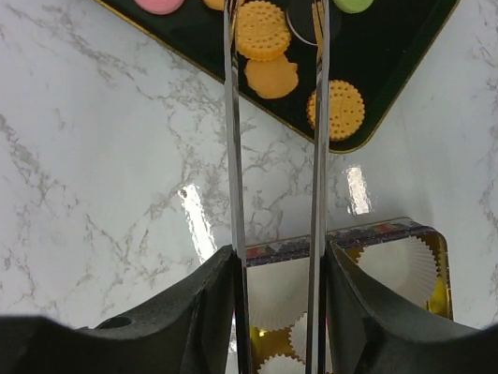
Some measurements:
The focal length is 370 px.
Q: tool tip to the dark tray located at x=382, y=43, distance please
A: 23.6cm
